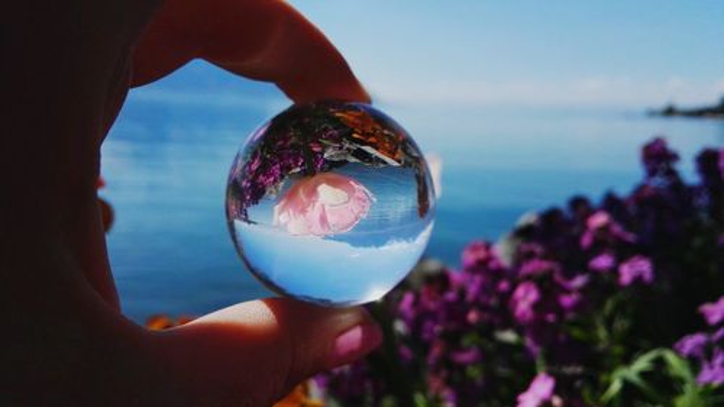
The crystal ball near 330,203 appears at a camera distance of 28.7 cm.
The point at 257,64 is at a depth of 35.8 cm.
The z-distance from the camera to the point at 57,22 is 22.6 cm.
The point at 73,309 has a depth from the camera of 24.0 cm.
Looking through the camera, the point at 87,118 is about 23.6 cm away.
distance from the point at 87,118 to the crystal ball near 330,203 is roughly 7.1 cm
